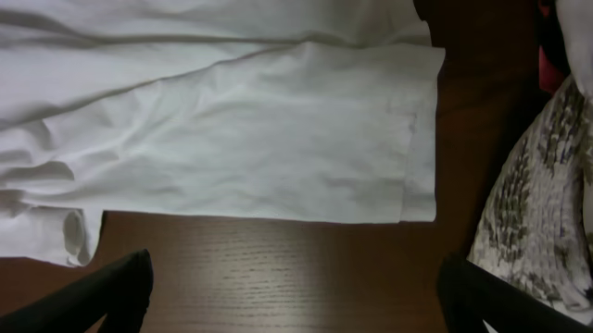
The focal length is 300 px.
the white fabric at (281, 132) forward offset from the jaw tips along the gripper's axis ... 15.7 centimetres.
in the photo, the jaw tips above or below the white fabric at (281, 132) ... Below.
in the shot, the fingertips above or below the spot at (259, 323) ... Above.
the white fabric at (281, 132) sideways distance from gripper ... 1.1 centimetres left.
